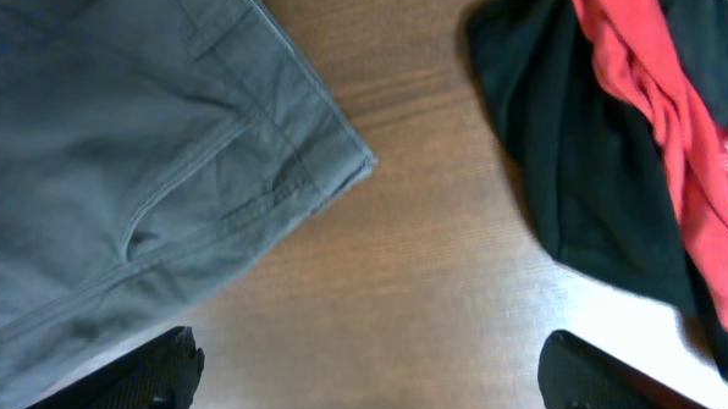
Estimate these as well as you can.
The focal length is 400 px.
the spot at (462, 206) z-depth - 243 millimetres
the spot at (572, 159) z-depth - 210 millimetres
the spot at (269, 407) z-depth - 292 millimetres
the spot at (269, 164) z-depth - 236 millimetres
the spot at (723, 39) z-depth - 174 millimetres
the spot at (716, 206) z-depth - 195 millimetres
